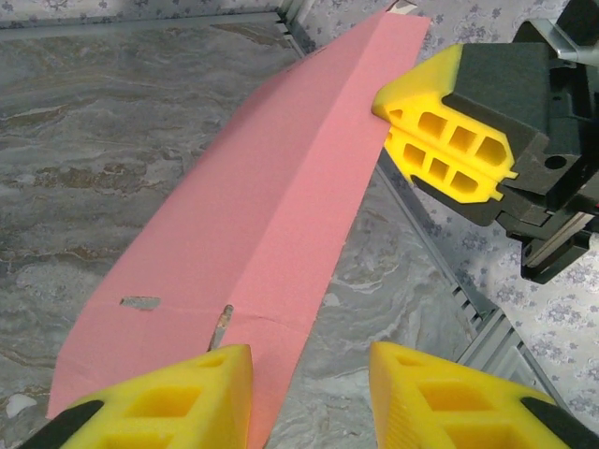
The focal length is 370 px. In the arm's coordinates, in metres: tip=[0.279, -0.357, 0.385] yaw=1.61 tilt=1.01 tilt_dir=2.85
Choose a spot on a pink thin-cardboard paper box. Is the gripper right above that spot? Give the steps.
Pink thin-cardboard paper box: pixel (271, 187)
Spot straight below the gripper: (282, 369)
Gap right in the image ≈ -0.001 m
Gap up in the image ≈ 0.070 m
Image right, in the arm's axes = (cos(yaw), sin(yaw)) = (cos(1.61), sin(1.61)) = (-0.039, 0.999)
Image up, in the arm's axes = (-sin(yaw), cos(yaw)) = (-0.999, -0.039)
Move = gap right × image right + gap up × image up = -0.001 × (-0.039, 0.999) + 0.070 × (-0.999, -0.039) = (-0.070, -0.004) m
Target = tip + move = (0.279, -0.357) + (-0.070, -0.004) = (0.209, -0.361) m
Length of the move = √((-0.070)² + (-0.004)²) = 0.070 m
Lined up (within 0.02 m)? 0.070 ≥ 0.02, so no
